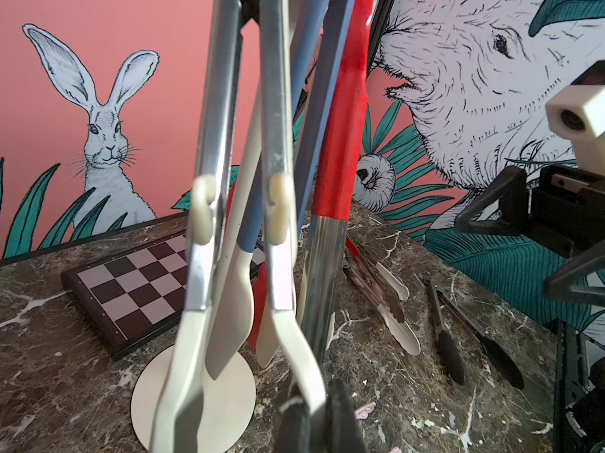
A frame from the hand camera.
The spot at (429, 204) vs the spot at (548, 18): how much deeper into the scene is the first? In centimeters, please. A rough figure will do. -> around 26 cm
The spot at (502, 73) vs the spot at (134, 101): how much deeper into the scene is the first? In centimeters, please. A rough figure will do. -> around 18 cm
The spot at (65, 277) vs the spot at (215, 127): how much deeper into the scene is the first? In centimeters, please. A rough figure will do. -> around 33 cm
Give me the range from the camera to the spot at (410, 253). In centimeters, please. A rough figure will do. -> around 79 cm
